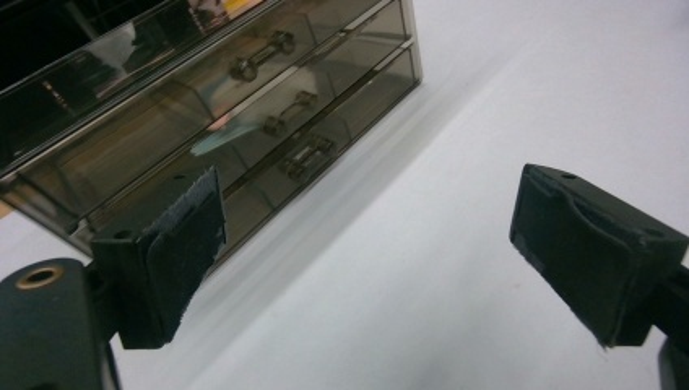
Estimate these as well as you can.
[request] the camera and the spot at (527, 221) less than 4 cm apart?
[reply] Nope
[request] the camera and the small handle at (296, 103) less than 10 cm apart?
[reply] Nope
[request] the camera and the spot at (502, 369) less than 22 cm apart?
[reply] Yep
